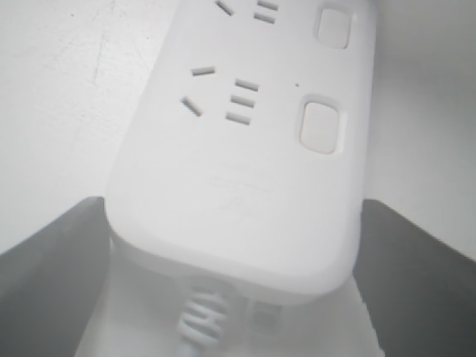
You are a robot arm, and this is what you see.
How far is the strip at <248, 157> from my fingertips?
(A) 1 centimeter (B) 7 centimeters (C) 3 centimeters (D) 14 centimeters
C

